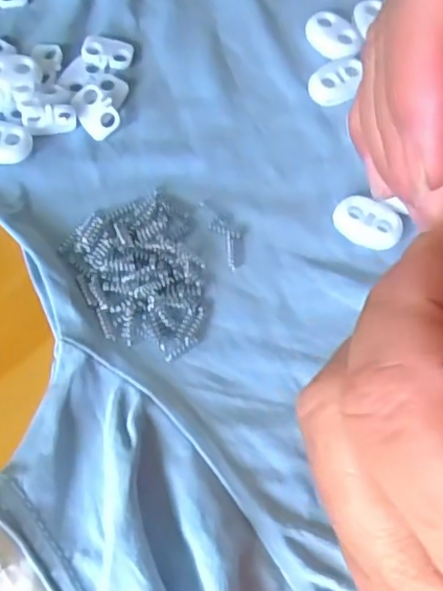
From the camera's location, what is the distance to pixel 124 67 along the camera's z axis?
0.800ft

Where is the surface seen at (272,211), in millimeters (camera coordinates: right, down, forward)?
(17, -28, 227)

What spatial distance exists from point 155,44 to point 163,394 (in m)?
0.14

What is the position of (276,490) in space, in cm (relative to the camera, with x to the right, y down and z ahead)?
(1.6, 5.6, 18.8)

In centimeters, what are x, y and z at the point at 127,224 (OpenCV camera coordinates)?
(-3.1, -2.3, 21.7)

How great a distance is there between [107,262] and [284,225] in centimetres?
6.1

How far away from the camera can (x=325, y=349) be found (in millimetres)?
208

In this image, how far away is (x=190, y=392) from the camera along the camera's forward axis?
0.652 ft

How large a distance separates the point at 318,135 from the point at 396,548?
0.538 feet

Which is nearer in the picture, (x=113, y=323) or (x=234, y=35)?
(x=113, y=323)

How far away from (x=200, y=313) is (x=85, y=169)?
65 mm

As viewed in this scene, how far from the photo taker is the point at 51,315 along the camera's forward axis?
0.659 ft

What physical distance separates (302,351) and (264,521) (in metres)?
0.05

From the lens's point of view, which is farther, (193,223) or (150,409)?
(193,223)

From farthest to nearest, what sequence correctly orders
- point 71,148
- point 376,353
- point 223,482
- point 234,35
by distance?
point 234,35 > point 71,148 > point 223,482 > point 376,353

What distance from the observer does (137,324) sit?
0.671ft

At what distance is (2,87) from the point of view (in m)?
0.23

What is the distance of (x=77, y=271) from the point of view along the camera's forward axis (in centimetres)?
21.0

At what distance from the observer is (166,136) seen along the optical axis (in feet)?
0.77

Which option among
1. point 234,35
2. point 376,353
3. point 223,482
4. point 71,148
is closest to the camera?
point 376,353

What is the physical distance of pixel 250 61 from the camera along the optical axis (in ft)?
0.83

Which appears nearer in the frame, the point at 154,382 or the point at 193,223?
the point at 154,382
